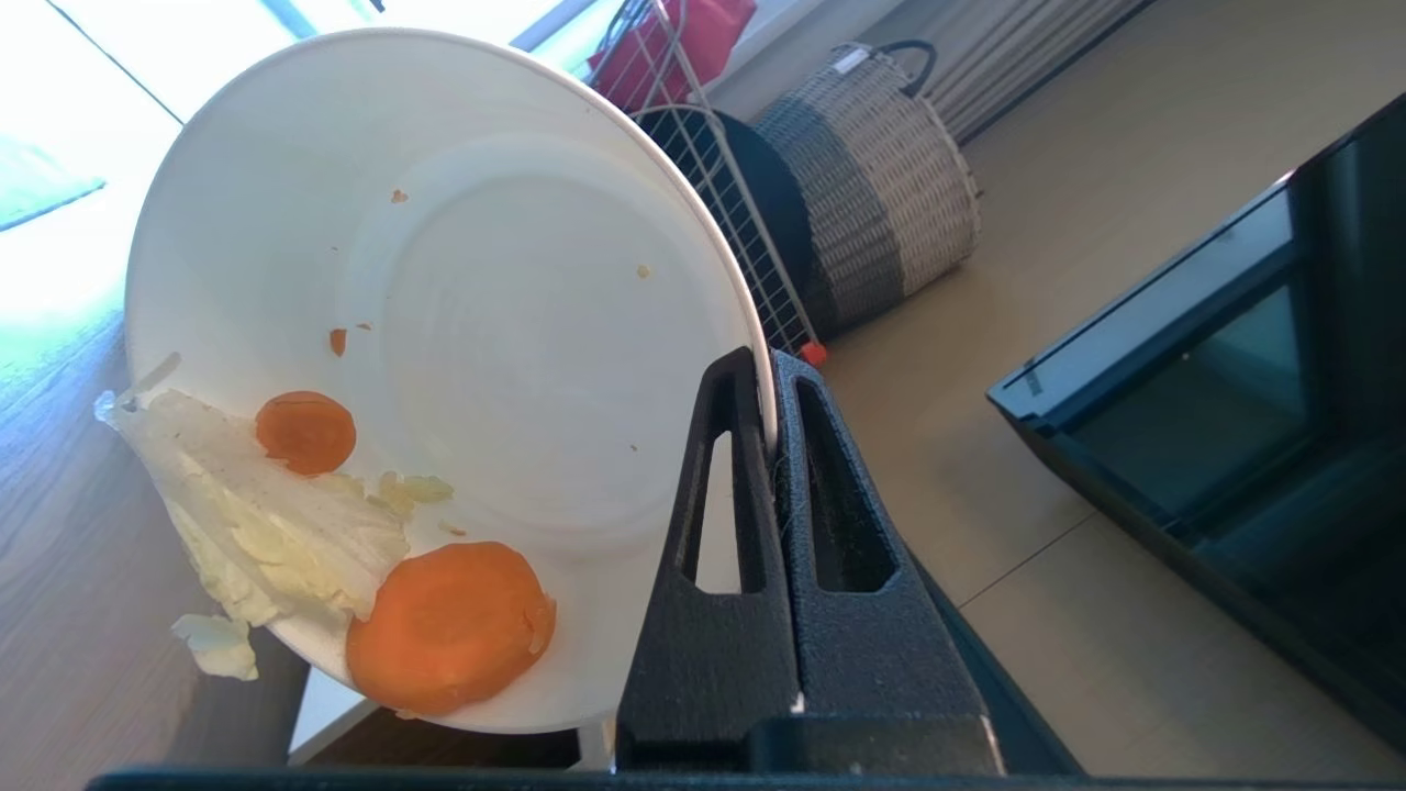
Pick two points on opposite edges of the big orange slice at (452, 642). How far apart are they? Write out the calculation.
Real span ≈ 3.5 cm
Edge pixels: (394, 568), (494, 696)
Span in pixels = √((494 − 394)² + (696 − 568)²) = 162 px
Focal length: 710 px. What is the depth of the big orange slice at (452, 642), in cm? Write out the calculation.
Distance = focal length × real span / span in pixels = 710 × 3.5 / 162 = 15.3 cm
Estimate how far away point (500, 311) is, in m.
0.154
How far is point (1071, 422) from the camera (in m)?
0.770
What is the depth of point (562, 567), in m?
0.166
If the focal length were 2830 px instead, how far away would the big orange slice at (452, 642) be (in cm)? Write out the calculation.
Distance = focal length × real span / span in pixels = 2830 × 3.5 / 162 = 61.1 cm
